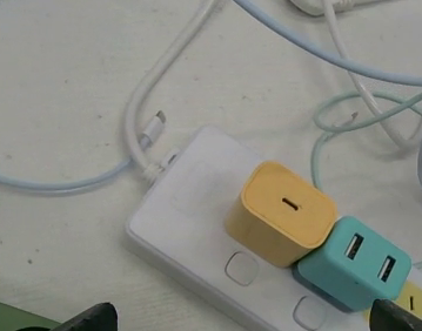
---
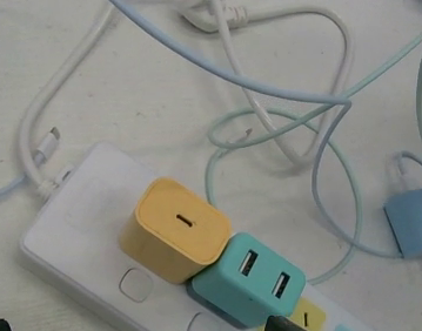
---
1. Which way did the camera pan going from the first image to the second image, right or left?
right
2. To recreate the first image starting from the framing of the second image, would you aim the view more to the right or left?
left
